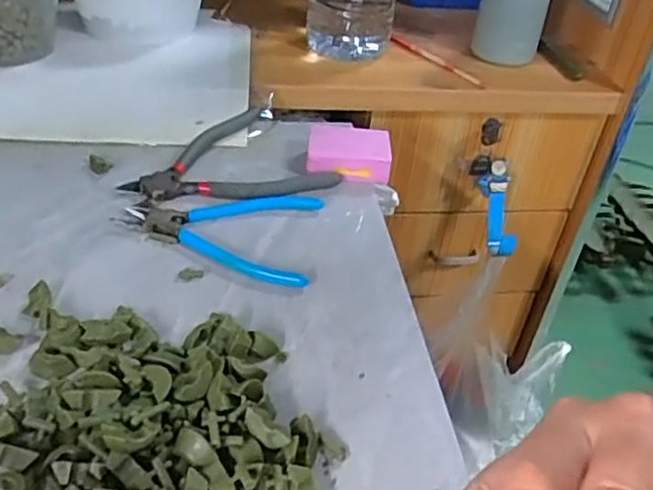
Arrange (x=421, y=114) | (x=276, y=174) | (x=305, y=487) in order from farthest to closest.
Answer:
(x=421, y=114) > (x=276, y=174) > (x=305, y=487)

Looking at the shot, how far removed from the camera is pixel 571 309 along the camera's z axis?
1.547 metres

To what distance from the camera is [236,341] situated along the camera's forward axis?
389 millimetres

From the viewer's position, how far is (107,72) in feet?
2.253

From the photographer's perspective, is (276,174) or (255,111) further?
(255,111)

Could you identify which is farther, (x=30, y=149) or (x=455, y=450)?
(x=30, y=149)

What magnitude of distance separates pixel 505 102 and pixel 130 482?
1.932ft

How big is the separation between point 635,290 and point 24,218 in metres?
1.524

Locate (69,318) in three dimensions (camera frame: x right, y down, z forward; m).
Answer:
(-0.158, 0.045, 0.400)

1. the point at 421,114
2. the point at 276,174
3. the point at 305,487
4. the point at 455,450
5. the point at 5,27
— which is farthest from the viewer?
the point at 421,114

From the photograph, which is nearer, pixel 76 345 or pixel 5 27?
pixel 76 345

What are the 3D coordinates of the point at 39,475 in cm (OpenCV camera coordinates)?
(-14.1, 11.3, 32.3)

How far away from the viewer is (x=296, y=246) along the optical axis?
485 millimetres

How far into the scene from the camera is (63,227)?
19.02 inches

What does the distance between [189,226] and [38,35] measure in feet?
1.037

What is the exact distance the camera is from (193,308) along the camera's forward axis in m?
0.427

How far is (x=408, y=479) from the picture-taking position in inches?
13.36

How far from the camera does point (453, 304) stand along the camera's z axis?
36.94 inches

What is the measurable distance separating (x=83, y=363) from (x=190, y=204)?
0.568ft

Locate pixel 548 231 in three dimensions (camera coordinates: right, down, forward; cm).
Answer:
(30.9, -2.0, 88.6)

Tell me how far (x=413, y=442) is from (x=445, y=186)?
50.6 centimetres

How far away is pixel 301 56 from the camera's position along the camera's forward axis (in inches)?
29.78

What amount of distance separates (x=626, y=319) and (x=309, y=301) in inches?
52.53
